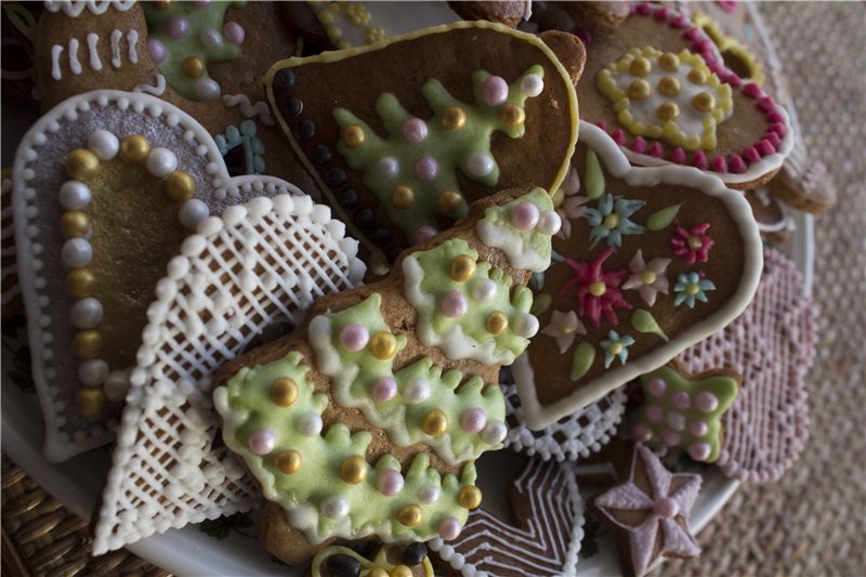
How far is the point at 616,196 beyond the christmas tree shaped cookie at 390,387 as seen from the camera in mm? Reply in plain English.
The point at 616,196 is 52 millimetres farther back.

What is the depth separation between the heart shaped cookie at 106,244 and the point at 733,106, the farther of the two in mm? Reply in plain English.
80 millimetres farther.

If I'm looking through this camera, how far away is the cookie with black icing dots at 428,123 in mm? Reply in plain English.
Estimated at 306 millimetres.

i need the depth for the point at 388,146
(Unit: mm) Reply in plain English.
It's 306 millimetres away.

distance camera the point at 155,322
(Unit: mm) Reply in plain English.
264 millimetres, roughly.

